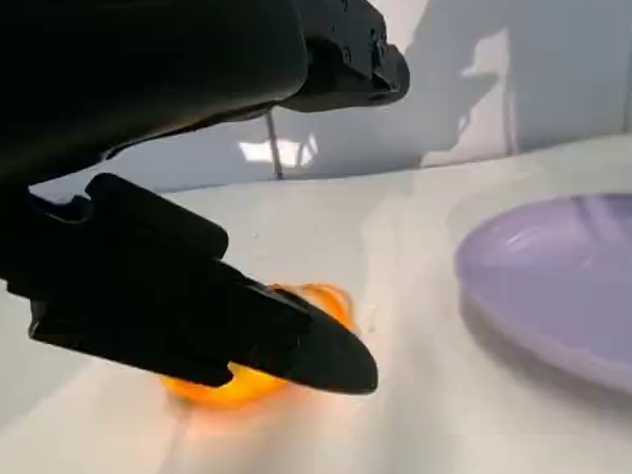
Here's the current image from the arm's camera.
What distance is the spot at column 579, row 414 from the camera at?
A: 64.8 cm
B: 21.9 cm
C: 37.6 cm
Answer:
B
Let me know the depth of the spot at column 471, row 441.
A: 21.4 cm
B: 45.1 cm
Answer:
A
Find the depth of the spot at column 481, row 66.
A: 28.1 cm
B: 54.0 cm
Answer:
B
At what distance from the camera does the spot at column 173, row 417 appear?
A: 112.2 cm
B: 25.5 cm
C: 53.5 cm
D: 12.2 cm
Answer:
B
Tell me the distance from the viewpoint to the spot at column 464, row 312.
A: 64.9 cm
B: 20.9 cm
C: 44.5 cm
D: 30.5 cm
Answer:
D
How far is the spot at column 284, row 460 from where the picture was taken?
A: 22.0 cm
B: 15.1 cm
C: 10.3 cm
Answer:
A
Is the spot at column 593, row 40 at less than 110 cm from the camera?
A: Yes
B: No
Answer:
A
